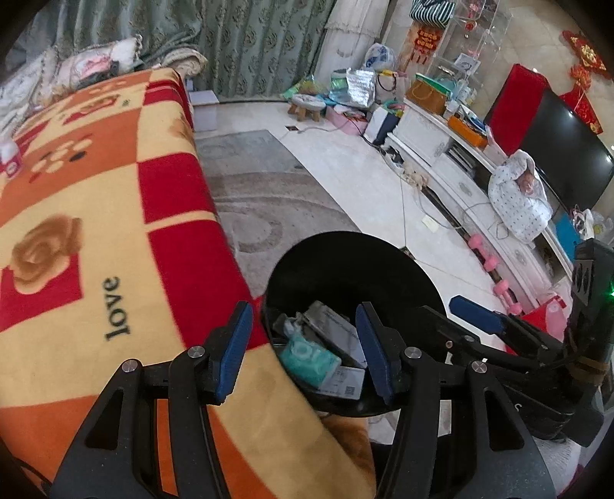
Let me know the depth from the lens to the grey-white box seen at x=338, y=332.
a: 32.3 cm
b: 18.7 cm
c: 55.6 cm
a
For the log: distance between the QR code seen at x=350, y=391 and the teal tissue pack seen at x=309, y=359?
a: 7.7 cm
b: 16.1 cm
a
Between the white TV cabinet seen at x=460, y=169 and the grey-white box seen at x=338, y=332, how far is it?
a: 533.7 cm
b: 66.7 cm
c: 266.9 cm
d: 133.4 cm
d
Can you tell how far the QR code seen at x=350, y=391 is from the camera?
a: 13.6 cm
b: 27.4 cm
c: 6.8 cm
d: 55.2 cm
b
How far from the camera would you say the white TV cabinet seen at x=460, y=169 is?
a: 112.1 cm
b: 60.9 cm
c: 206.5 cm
a
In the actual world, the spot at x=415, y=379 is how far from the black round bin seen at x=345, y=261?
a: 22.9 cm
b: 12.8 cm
a
